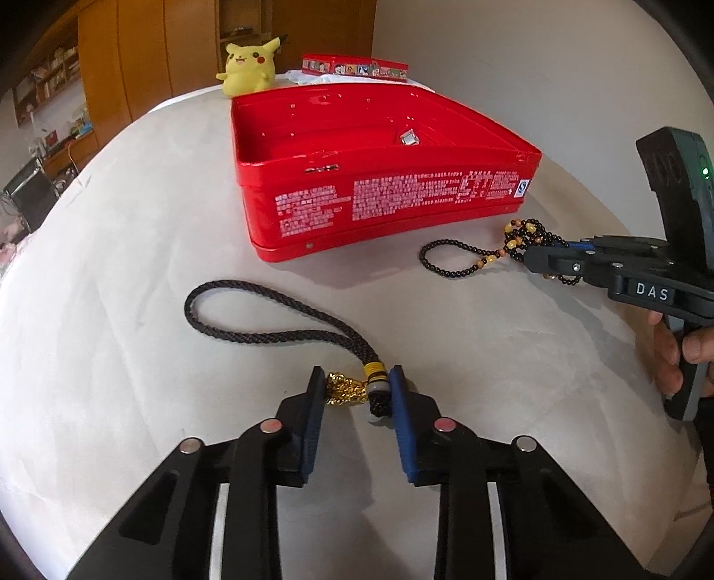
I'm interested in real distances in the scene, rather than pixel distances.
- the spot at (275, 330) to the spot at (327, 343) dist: 2.8 cm
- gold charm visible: yes
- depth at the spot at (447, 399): 12.1 cm
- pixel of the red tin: (379, 210)
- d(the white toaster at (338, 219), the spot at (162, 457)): not in frame
